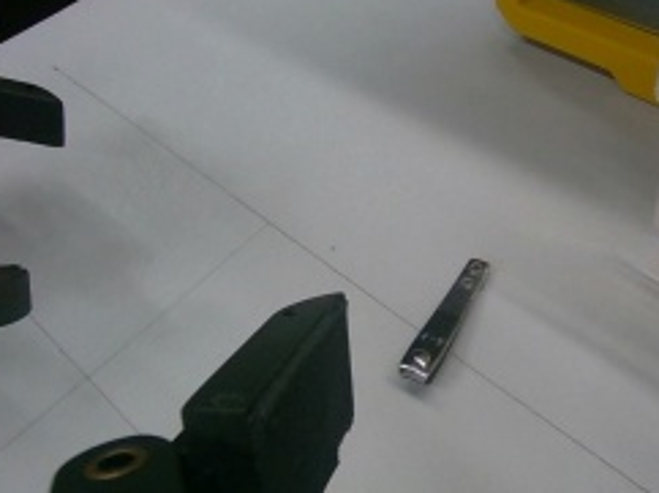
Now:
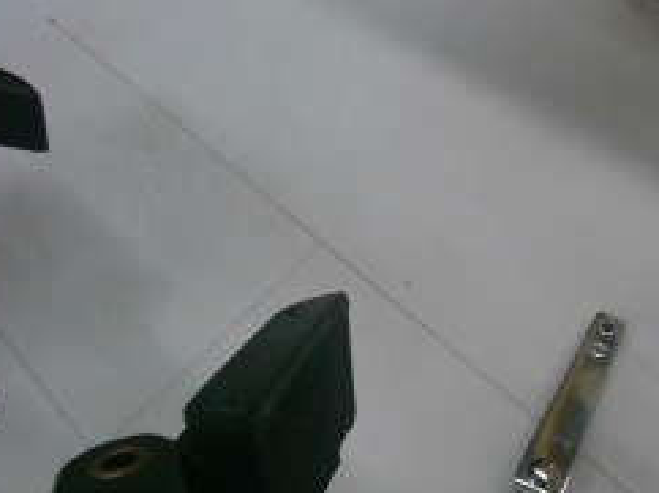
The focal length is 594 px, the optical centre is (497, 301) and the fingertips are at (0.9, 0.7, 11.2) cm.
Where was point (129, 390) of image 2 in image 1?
[117, 328]
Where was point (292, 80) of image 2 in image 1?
[249, 108]
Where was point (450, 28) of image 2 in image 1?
[372, 68]
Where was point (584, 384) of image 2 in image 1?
[455, 304]
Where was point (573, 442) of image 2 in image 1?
[444, 341]
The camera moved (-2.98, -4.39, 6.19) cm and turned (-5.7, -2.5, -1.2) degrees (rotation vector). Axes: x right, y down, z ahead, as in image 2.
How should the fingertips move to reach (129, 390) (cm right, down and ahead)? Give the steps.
Same point in image 1: (117, 328)
Lens distortion: small
Corrected for the turn = (117, 328) rotated by (5.7, 2.5, 1.2) degrees = (152, 261)
Shift in y = 261 - 390 = -129 px
Pixels from centre = 261 - 301 = -40 px
Depth = (focal length × move down - pixels from centre × move ahead) / shift = (594 × (-4.39) - (-40) × 6.19) / (-129) = (-2607.66 - (-247.6)) / (-129) = -2360.06 / (-129) = 18.3 cm
Right of the camera = (x - centre x) × depth / focal length = (129 - 497) × 18.3 / 594 = -11.3 cm
Down from the camera = (y - centre y) × depth / focal length = (390 - 301) × 18.3 / 594 = 2.7 cm
From the fingertips = (right, down, depth) - fingertips = (-11.3, 2.7, 18.3) - (0.9, 0.7, 11.2) = (-12.2, 2.0, 7.1) cm
Between the fingers? no
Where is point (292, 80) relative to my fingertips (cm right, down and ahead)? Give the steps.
Same point in image 1: (249, 108)
Lens distortion: small
Corrected for the turn = (249, 108) rotated by (5.7, 2.5, 1.2) degrees = (275, 39)
Shift in y = 39 - 80 = -41 px
Pixels from centre = 39 - 301 = -262 px
Depth = (focal length × move down - pixels from centre × move ahead) / shift = (594 × (-4.39) - (-262) × 6.19) / (-41) = (-2607.66 - (-1621.78)) / (-41) = -985.88 / (-41) = 24.0 cm
Right of the camera = (x - centre x) × depth / focal length = (292 - 497) × 24.0 / 594 = -8.3 cm
Down from the camera = (y - centre y) × depth / focal length = (80 - 301) × 24.0 / 594 = -8.9 cm
From the fingertips = (right, down, depth) - fingertips = (-8.3, -8.9, 24.0) - (0.9, 0.7, 11.2) = (-9.2, -9.6, 12.8) cm
Between the fingers? no
